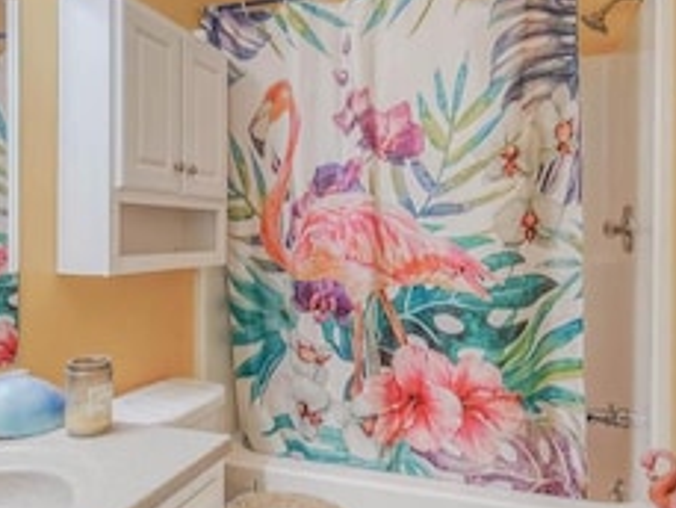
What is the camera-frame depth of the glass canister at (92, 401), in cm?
123.7
